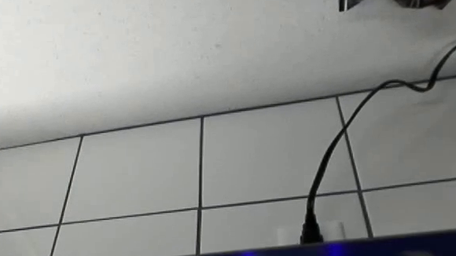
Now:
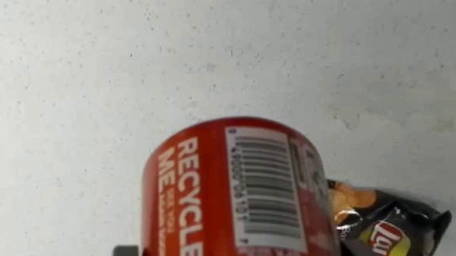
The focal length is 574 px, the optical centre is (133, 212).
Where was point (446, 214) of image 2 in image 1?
out of view
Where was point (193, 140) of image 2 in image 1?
out of view
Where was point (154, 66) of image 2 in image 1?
out of view
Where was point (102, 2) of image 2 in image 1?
out of view
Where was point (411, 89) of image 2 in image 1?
out of view
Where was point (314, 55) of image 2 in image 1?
out of view
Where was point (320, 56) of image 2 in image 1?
out of view
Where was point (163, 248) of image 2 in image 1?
out of view
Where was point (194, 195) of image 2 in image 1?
out of view
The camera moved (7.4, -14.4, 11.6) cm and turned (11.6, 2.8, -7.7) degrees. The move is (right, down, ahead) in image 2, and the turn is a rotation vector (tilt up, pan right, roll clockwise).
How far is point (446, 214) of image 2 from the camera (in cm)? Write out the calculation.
In image 1: out of view, so can't triangulate
Depth by eye ≈ 58.5 cm
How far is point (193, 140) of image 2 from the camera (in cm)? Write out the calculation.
In image 1: out of view, so can't triangulate
Depth by eye ≈ 16.4 cm
